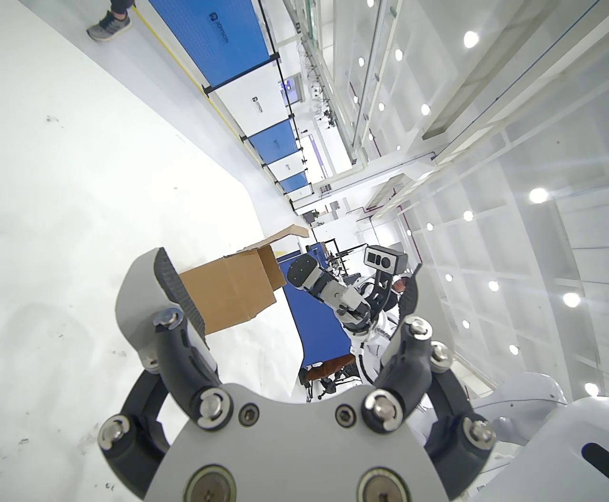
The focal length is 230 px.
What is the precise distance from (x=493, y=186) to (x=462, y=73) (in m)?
1.970

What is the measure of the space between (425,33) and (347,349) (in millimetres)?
5091

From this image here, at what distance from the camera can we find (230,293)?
23.4 centimetres

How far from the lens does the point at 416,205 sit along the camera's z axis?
6145mm

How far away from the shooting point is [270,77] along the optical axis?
3.229 meters

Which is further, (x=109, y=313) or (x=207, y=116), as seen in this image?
(x=207, y=116)

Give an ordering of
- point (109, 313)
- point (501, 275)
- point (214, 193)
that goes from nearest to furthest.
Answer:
1. point (109, 313)
2. point (214, 193)
3. point (501, 275)

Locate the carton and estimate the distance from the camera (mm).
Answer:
[229, 289], 234 mm

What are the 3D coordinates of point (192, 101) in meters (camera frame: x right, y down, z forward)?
(-1.155, -1.730, 2.454)

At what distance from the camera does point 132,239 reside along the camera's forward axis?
239 millimetres

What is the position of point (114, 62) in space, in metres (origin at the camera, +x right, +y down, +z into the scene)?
(-1.152, -1.229, 1.319)

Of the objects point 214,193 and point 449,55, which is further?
point 449,55

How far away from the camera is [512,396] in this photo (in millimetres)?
406

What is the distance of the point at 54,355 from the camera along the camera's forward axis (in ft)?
0.450

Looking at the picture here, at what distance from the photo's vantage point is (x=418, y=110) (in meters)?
4.316

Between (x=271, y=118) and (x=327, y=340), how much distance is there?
13.343 feet

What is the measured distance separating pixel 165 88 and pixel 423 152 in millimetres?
4897

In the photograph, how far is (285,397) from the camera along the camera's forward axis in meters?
0.469
